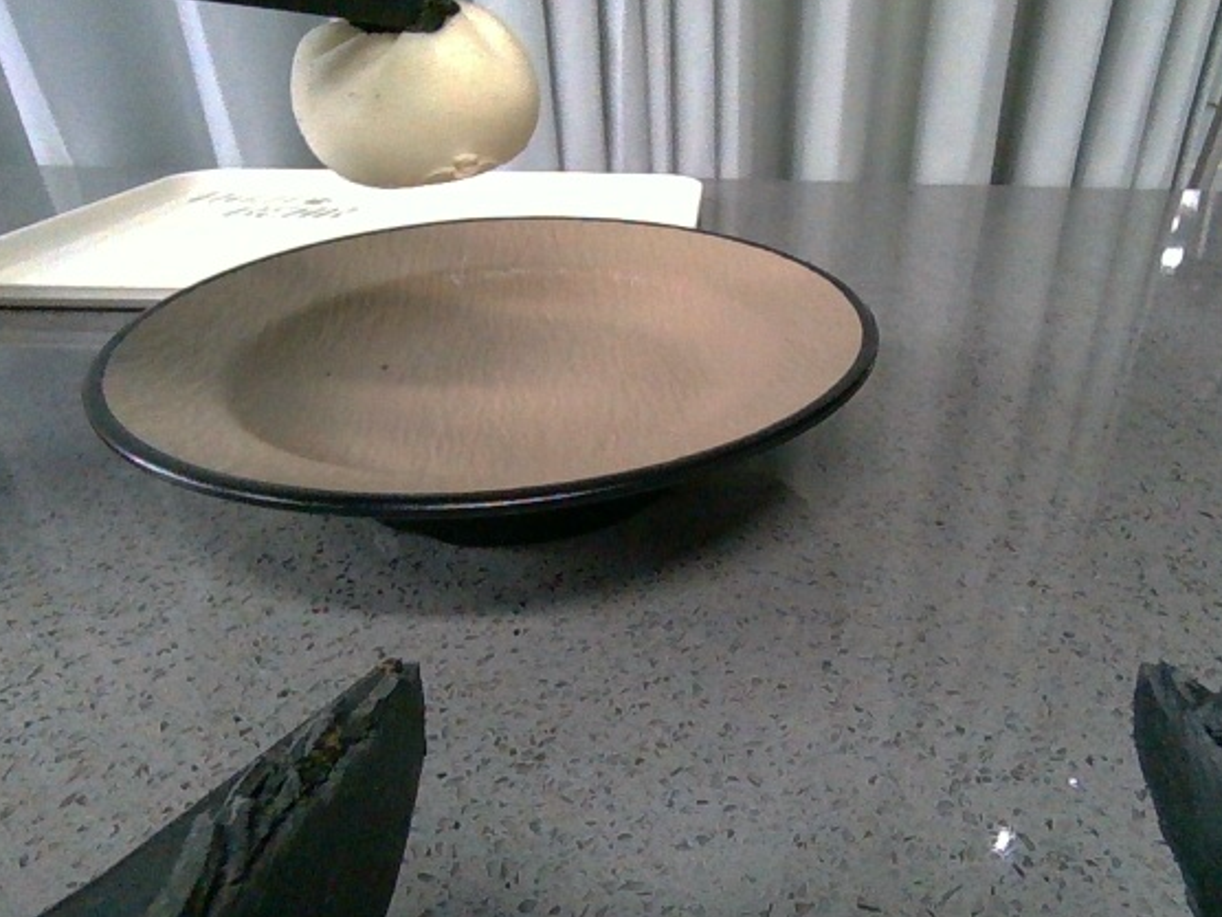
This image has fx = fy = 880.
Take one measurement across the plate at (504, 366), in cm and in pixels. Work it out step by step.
Actual span ≈ 20.9 cm
Opposite edges: (85, 388), (876, 350)
Span in the image = √((876 − 85)² + (388 − 350)²) = 792 px
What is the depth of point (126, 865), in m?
0.067
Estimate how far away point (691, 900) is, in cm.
15.1
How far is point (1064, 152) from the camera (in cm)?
67.7
